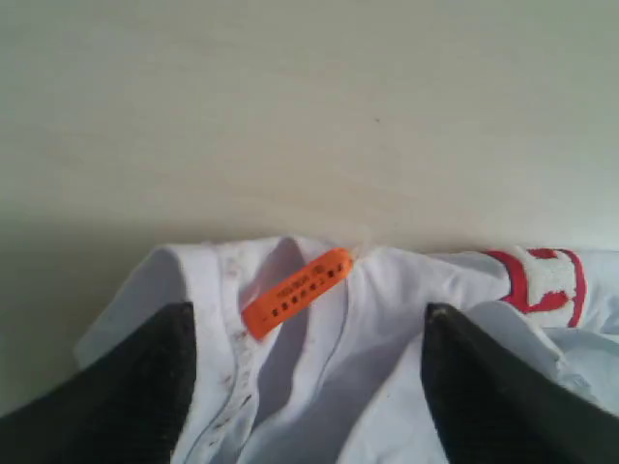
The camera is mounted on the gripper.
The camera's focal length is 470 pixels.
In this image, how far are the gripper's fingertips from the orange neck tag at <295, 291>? 0.080 m.
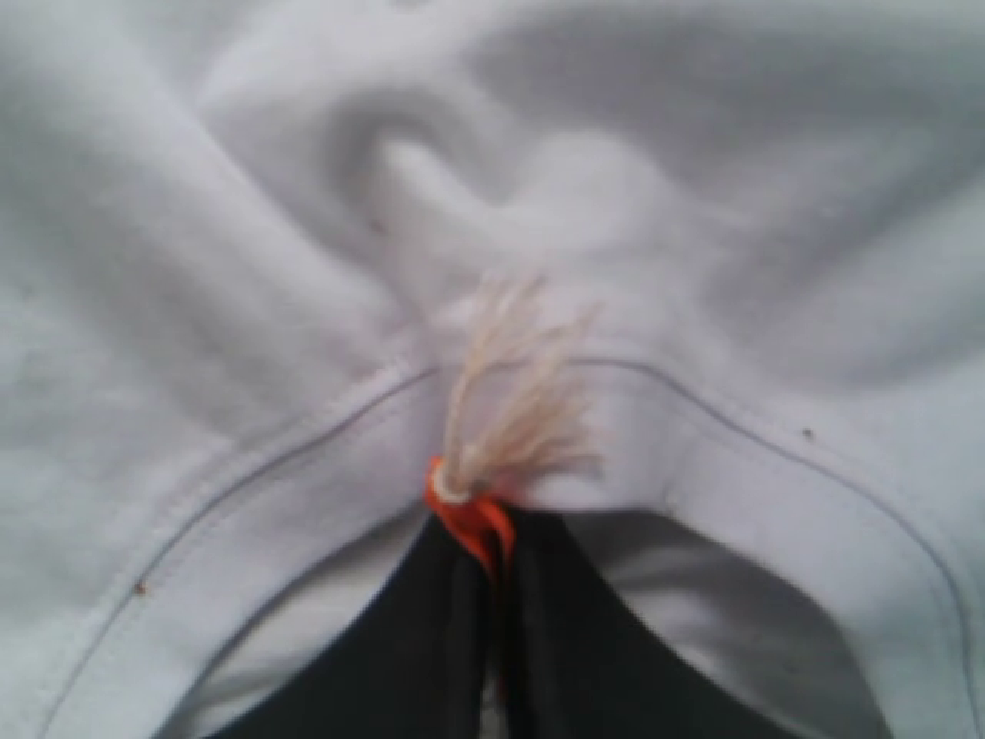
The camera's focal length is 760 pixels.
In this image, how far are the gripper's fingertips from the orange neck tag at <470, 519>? 0.021 m.
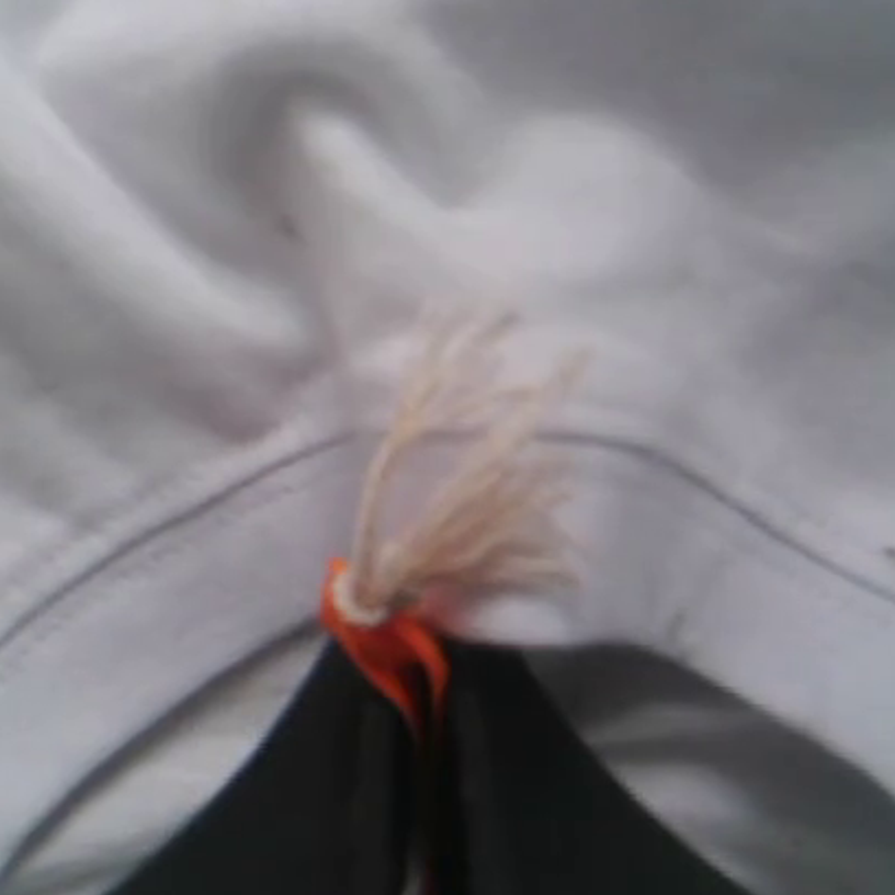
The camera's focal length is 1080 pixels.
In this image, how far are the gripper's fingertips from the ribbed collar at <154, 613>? 0.030 m.
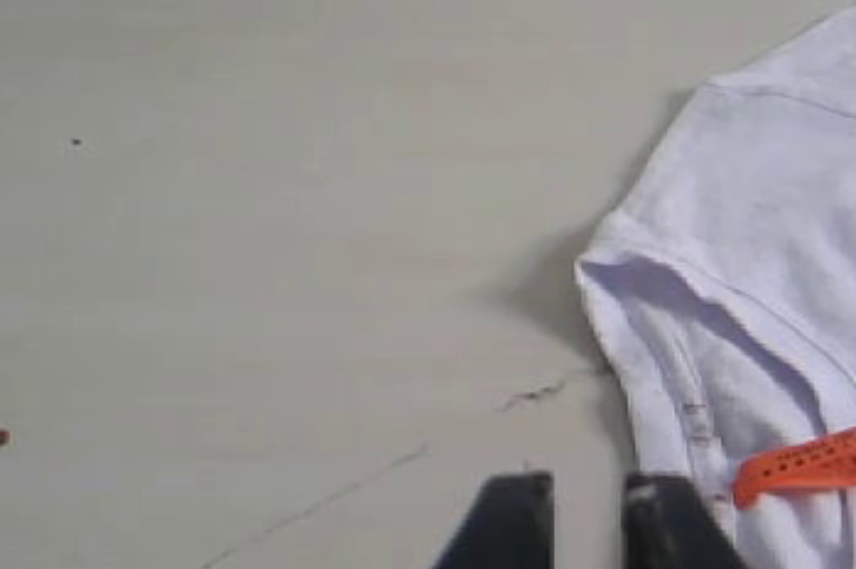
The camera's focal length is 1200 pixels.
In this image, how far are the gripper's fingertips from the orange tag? 0.236 m.
